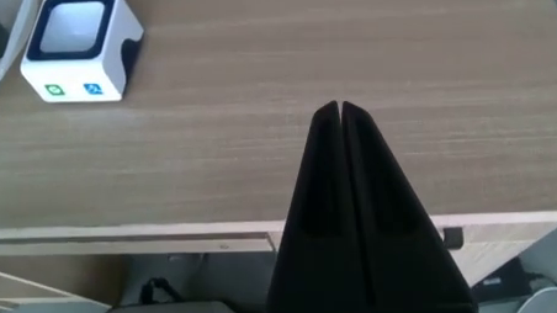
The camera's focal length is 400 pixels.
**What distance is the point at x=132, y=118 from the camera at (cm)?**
45.0 cm.

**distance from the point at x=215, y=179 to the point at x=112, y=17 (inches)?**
8.7 in.

